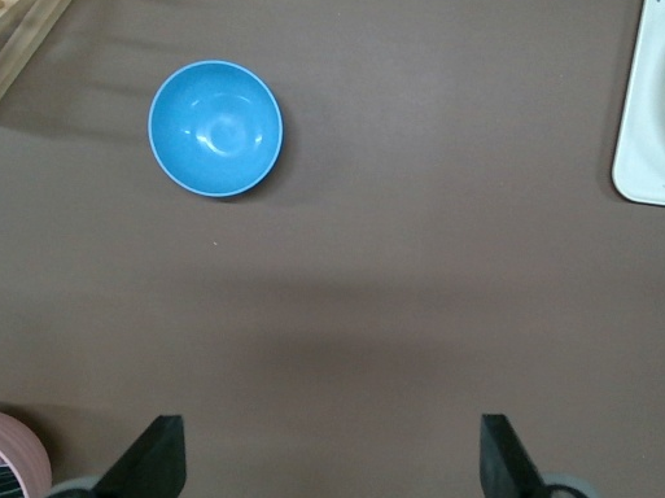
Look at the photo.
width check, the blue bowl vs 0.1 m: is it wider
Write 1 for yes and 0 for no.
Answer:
1
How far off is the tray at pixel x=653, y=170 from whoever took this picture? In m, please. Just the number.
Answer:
0.565
